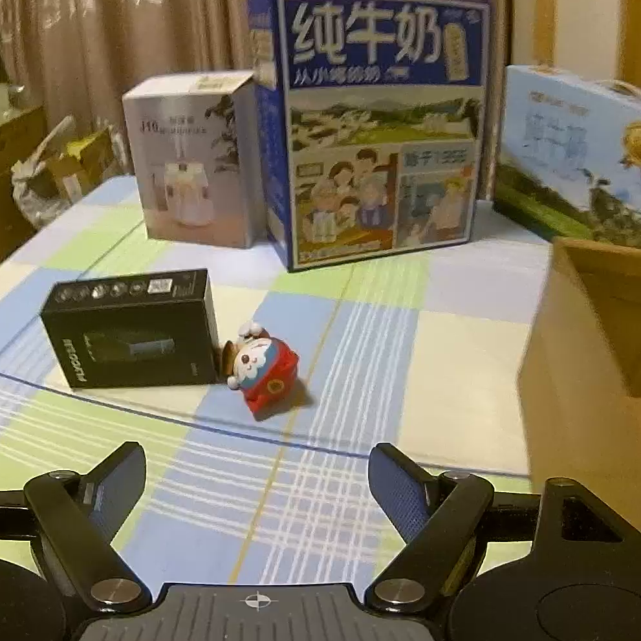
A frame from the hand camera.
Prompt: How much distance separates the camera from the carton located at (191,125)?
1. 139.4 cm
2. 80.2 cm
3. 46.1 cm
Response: 3. 46.1 cm

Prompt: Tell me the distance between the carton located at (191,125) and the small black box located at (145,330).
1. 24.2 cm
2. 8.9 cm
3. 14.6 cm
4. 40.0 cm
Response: 1. 24.2 cm

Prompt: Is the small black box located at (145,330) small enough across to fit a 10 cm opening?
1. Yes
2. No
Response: 1. Yes

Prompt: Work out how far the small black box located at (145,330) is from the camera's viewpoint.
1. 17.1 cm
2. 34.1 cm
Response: 2. 34.1 cm

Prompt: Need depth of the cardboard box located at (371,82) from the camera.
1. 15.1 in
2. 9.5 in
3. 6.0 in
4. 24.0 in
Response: 1. 15.1 in

